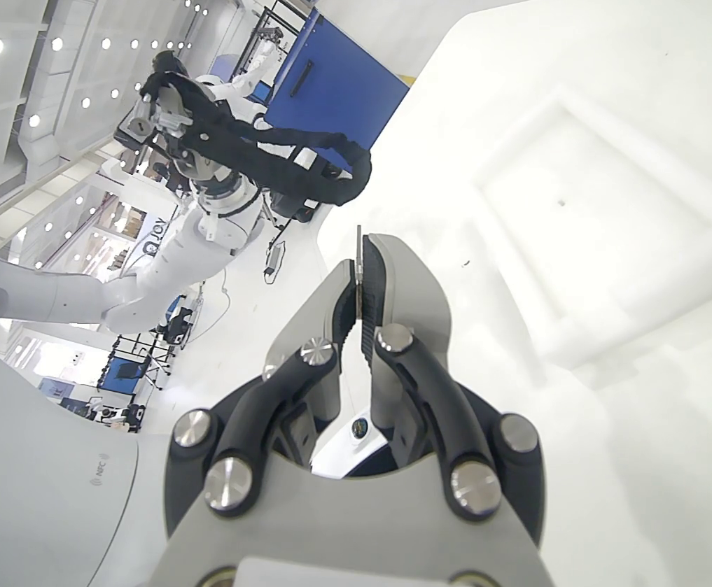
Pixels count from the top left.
Query: Roughly how far is the spot at pixel (423, 31) from the spot at pixel (324, 551) in the actual scene in m? A rough figure will do. Just the number.
Result: 2.90
Query: How far away from the viewer does the spot at pixel (324, 551) sit in m? A rough figure will do. Just the number.
Result: 0.05
Query: the camera and the spot at pixel (423, 31) more than 4.7 metres apart?
Result: No
Query: Could you work out the distance between the spot at pixel (631, 450) and the spot at pixel (214, 23) in m? A rough figure will do. Just the number.
Result: 6.99
Query: closest to cam between the spot at pixel (214, 23) and the spot at pixel (526, 217)?
Result: spot at pixel (526, 217)
Query: Distance of the spot at pixel (628, 264) from the lens in m? A rough figure will do. Just the number.
Result: 0.27
Query: How much distance lies between the spot at pixel (628, 264) and the spot at pixel (43, 450), point to point in m? A rough figure will do. Just the number.
Result: 0.60
Query: Between the spot at pixel (631, 450) and the spot at pixel (43, 450), what's closest to the camera?
Result: spot at pixel (631, 450)
